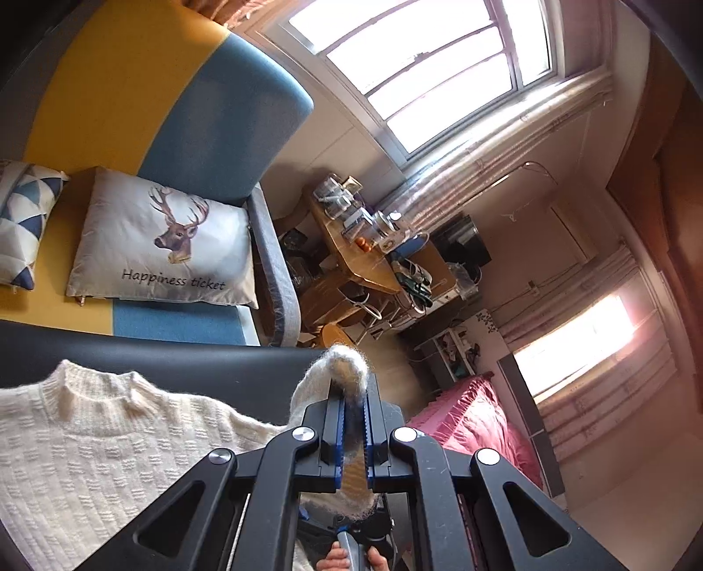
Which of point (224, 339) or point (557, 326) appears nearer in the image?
point (224, 339)

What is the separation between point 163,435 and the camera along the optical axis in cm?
25.2

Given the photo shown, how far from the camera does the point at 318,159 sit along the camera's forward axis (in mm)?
1090

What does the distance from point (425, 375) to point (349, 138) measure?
228.0cm

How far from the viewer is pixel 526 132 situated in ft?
3.36

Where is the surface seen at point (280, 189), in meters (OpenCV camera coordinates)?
(-0.331, -0.540, 1.138)

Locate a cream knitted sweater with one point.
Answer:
(88, 460)

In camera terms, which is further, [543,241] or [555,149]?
[543,241]

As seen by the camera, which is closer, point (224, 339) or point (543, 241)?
point (224, 339)

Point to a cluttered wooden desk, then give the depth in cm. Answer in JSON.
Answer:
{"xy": [364, 259], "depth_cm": 121.9}

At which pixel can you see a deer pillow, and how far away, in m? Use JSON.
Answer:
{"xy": [167, 245], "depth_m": 0.501}

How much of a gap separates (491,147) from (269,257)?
127.5 centimetres

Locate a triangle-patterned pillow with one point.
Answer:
(22, 229)

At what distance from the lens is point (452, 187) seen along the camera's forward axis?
50.93 inches

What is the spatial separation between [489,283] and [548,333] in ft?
2.87

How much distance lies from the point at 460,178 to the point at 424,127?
1.175 ft

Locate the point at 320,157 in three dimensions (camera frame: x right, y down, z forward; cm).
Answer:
(-14.4, -67.8, 108.4)

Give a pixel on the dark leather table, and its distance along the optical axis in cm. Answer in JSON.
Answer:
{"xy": [175, 356], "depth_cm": 34.2}

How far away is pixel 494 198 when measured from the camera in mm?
1938

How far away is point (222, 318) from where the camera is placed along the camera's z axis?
26.96 inches

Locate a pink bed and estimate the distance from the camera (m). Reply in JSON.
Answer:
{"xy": [475, 421], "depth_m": 1.343}

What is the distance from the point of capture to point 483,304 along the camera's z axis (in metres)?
2.71

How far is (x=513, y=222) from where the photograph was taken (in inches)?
100.69
